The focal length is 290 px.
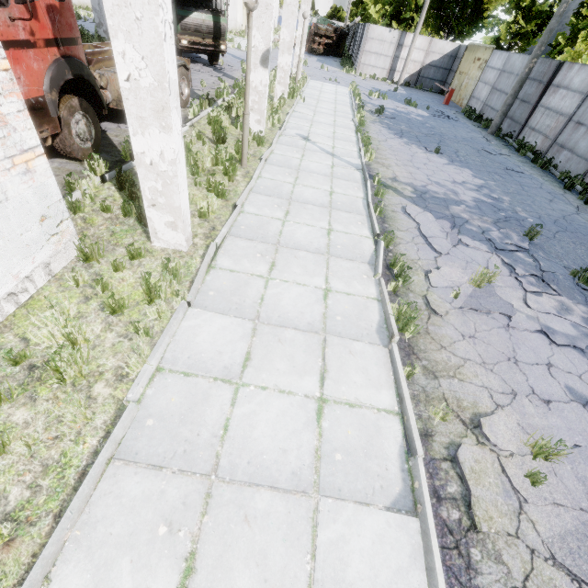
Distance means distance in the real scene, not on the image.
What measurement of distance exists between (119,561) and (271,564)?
119cm

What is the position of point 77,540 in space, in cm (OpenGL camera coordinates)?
(-172, -196, -234)

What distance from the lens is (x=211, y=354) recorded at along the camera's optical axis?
3.71 meters

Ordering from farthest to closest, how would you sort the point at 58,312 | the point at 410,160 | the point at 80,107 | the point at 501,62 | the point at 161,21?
the point at 501,62, the point at 410,160, the point at 80,107, the point at 58,312, the point at 161,21

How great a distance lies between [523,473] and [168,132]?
589 cm

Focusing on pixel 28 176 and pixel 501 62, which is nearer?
pixel 28 176

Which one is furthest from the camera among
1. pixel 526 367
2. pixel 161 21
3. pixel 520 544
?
pixel 526 367

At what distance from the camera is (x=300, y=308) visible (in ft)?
15.1

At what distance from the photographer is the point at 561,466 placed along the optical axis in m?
3.42

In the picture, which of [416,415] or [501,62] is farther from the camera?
[501,62]

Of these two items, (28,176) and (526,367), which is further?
(526,367)

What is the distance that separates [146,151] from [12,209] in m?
1.71

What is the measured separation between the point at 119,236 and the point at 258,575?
201 inches

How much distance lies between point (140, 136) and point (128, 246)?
1.60m

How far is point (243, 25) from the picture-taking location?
145 feet

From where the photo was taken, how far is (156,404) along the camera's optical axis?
3188 mm

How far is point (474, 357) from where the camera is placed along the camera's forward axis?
4426mm

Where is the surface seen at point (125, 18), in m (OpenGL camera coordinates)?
(-1.79, 2.92, -3.12)

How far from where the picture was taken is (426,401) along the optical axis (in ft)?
12.3

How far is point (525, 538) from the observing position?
284 cm

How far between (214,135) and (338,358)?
8.87m

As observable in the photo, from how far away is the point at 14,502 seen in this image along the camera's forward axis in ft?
8.00

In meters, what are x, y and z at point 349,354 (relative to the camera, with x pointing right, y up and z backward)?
(0.77, -0.83, -4.05)
